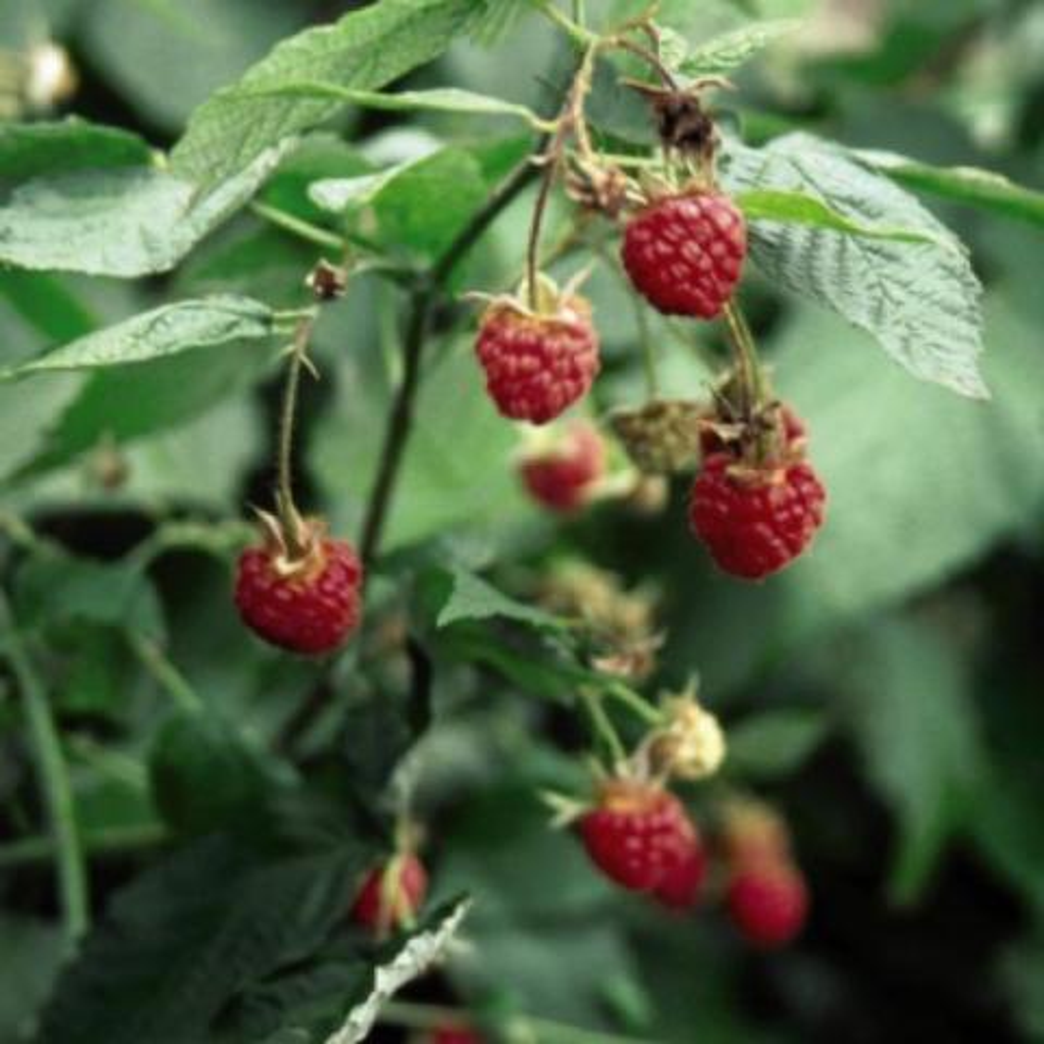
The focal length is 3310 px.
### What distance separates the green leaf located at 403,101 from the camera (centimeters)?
Around 42.2 centimeters.

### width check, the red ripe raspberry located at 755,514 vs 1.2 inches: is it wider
Nope.

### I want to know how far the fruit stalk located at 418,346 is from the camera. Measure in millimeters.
Around 491 millimeters.

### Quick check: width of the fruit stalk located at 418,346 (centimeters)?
Around 0.3 centimeters.

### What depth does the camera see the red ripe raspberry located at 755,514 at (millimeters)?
Around 460 millimeters.

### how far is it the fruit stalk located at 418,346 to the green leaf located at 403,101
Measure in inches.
Around 2.9 inches.

